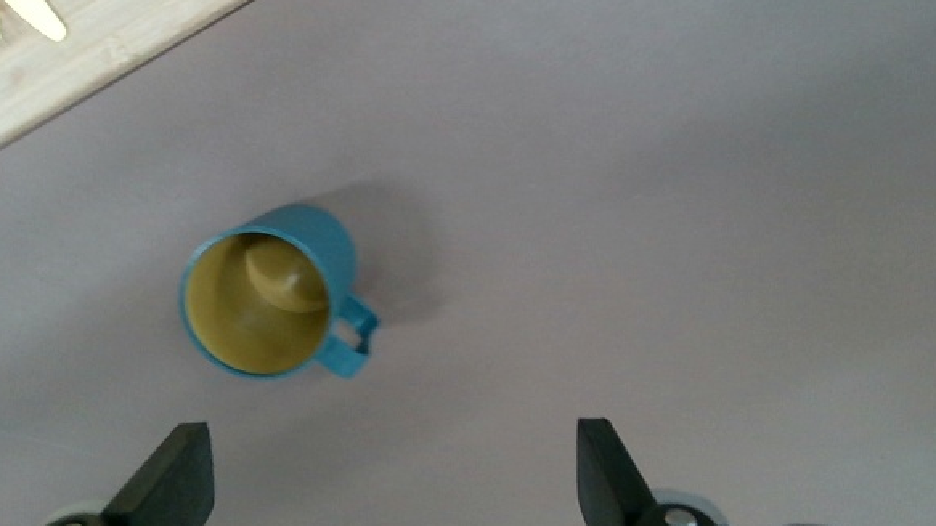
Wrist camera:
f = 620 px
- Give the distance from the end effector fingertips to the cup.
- approx. 268 mm
